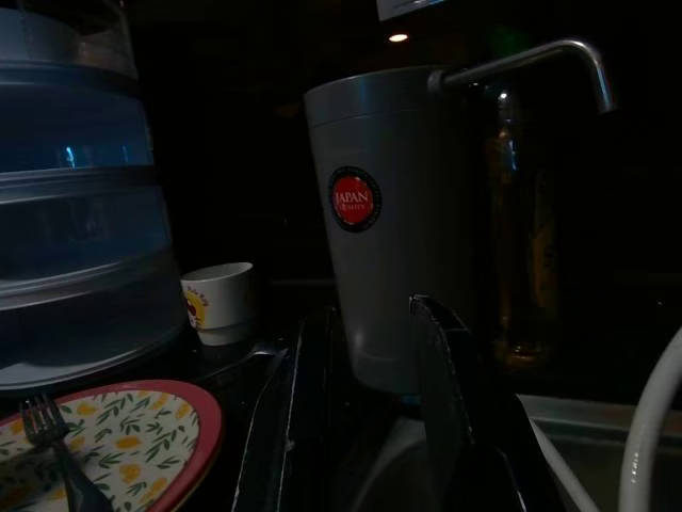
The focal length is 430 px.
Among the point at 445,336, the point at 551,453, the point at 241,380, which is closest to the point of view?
the point at 445,336

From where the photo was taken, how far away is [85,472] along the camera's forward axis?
270mm

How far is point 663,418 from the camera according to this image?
0.589 feet

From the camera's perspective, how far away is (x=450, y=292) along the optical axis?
0.320 metres

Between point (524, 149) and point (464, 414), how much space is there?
0.980 ft

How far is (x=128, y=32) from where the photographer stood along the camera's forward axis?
50.1cm

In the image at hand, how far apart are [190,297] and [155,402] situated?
156mm

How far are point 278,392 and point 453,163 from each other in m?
0.265

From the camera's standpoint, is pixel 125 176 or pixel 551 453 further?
pixel 125 176

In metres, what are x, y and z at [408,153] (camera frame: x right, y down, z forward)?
(0.050, -0.063, 0.294)

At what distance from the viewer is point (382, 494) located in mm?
284

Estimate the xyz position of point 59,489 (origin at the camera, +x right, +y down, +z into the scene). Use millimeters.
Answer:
(-171, 152, 258)

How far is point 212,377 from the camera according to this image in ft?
1.323

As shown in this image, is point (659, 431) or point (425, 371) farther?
point (659, 431)

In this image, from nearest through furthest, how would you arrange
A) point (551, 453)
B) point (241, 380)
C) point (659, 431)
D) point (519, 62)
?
1. point (659, 431)
2. point (519, 62)
3. point (551, 453)
4. point (241, 380)

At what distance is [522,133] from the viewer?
12.62 inches

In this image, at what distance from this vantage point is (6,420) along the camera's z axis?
0.340 metres

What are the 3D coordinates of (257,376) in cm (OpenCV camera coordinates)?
(-7.5, 12.5, 39.5)

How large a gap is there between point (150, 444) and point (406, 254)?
22.4 cm

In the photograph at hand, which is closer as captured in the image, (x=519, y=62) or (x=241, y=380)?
(x=519, y=62)

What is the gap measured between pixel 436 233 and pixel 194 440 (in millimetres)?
220

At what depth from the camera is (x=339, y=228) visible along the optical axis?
32.4 cm

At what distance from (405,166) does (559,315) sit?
193 mm
